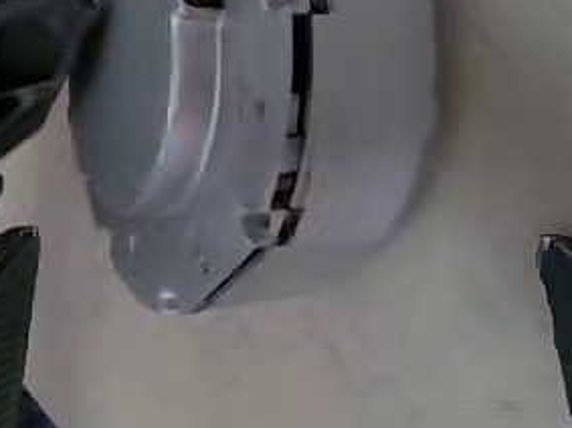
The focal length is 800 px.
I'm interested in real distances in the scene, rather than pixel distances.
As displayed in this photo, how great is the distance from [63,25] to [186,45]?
36 millimetres

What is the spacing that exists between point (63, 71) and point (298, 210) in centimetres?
6.0

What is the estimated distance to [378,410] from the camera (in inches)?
5.54

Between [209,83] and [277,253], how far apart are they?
0.085ft

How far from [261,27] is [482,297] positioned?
0.05 meters

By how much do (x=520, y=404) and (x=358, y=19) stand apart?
0.06 meters

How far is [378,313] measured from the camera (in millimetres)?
139

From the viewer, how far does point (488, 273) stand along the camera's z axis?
0.12 meters

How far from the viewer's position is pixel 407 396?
0.13 m

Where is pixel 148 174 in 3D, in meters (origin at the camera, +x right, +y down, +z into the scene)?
(-0.021, -0.006, 0.122)

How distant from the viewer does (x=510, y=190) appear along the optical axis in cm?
11.3

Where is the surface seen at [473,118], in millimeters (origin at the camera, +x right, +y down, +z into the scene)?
(27, -14, 117)

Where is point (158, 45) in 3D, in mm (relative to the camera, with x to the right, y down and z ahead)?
(-19, -25, 116)

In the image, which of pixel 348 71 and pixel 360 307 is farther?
pixel 360 307

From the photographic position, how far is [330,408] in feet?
0.50

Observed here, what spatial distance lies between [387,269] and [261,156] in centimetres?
4.1

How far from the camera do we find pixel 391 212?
12.2cm

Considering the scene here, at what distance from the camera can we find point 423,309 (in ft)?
0.43

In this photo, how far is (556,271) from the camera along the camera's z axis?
0.10 meters
